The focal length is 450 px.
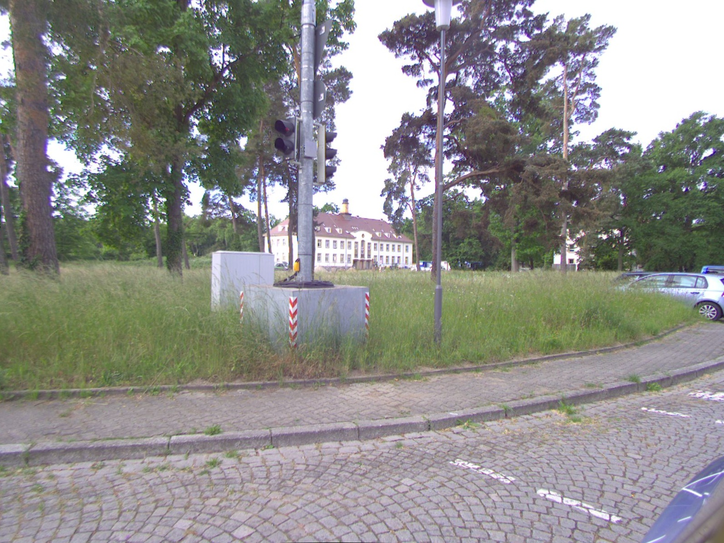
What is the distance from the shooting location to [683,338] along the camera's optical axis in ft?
32.5

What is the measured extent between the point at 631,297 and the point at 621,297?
1.03 metres

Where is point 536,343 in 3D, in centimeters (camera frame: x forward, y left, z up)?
(763, -287, -114)

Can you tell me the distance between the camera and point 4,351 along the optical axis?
5.10 meters

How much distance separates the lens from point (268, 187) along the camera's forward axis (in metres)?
57.6

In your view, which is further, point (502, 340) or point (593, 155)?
point (593, 155)

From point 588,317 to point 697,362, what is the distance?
1.95m

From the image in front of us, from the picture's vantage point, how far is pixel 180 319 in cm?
568

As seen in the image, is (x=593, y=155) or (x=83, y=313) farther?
(x=593, y=155)

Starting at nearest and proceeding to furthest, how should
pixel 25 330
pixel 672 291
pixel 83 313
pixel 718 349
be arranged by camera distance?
pixel 25 330 → pixel 83 313 → pixel 718 349 → pixel 672 291

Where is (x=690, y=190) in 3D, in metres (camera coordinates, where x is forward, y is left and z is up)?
(76.91, -53.73, 12.86)

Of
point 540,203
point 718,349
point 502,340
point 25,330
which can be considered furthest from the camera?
point 540,203

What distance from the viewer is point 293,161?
656 centimetres

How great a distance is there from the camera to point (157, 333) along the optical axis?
567 cm

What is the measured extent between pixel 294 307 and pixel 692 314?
12.4 m

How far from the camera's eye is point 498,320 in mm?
7734

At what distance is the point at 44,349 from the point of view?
5.26m

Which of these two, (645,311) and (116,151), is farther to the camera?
(645,311)

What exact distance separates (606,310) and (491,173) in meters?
12.1

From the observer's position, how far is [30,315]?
5.53 m

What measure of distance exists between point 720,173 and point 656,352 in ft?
263

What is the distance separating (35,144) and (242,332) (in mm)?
7003

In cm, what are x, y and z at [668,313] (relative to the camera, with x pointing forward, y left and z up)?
(1123, -731, -96)
